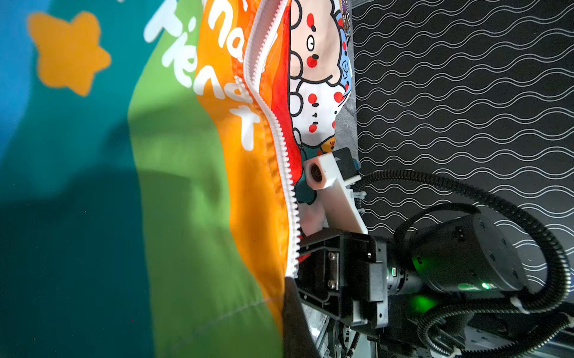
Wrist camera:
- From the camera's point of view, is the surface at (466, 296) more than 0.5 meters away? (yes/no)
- no
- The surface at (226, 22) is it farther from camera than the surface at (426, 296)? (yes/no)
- no
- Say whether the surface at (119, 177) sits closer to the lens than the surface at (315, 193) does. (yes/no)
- yes
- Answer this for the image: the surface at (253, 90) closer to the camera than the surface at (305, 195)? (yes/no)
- yes
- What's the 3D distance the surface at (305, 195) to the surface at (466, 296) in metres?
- I'd say 0.174 meters.
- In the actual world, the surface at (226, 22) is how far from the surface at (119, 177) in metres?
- I get 0.106 meters.
